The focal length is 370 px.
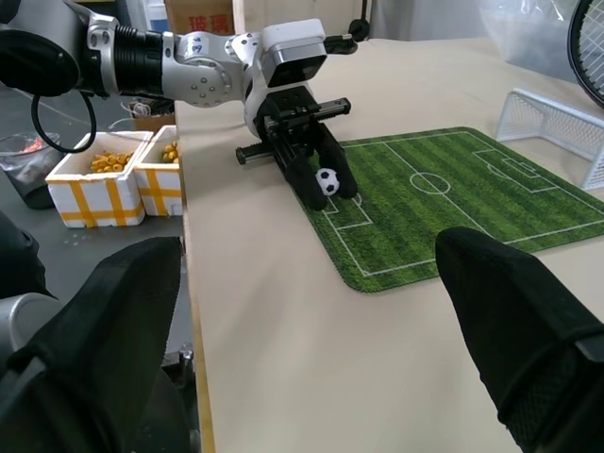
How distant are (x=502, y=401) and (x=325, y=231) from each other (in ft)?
0.640

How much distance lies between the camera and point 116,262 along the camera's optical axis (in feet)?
0.248

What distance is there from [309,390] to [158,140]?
4.856 ft

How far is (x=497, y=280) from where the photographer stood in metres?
0.073

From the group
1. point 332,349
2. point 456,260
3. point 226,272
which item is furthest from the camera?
point 226,272

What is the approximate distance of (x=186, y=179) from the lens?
32.6 centimetres

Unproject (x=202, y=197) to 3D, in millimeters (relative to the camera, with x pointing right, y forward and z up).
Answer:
(-78, 304, 23)

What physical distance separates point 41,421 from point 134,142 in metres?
1.603

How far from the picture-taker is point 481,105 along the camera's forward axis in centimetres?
47.8

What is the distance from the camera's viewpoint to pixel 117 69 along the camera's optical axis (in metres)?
0.324

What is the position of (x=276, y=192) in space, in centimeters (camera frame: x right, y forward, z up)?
(-1.8, 30.8, 2.7)

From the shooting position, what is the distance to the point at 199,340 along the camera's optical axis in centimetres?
19.5

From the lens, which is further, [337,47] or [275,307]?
[337,47]

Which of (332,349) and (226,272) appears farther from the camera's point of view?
(226,272)

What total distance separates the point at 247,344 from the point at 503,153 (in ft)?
1.040

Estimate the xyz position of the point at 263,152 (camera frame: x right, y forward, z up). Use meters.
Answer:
(-0.032, 0.343, 0.068)

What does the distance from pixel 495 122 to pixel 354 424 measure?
401mm

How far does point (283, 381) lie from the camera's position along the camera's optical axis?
0.176 meters

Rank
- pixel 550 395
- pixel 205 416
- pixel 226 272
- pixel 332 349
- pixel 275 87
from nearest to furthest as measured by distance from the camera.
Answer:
1. pixel 550 395
2. pixel 205 416
3. pixel 332 349
4. pixel 226 272
5. pixel 275 87

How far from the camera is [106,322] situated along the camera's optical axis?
0.062 meters

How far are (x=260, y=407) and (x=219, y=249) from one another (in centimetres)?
11.4

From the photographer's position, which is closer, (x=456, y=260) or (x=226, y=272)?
(x=456, y=260)

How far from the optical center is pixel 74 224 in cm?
137.0
